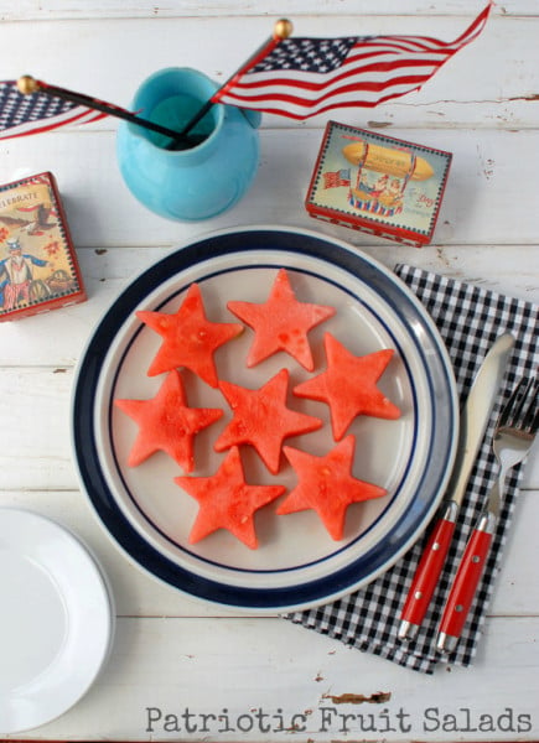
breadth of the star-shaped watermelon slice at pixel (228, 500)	7 cm
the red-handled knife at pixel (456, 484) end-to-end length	22 cm
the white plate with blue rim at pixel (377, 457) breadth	27 cm
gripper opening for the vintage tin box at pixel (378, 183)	9 cm
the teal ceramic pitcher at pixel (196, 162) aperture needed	10 cm
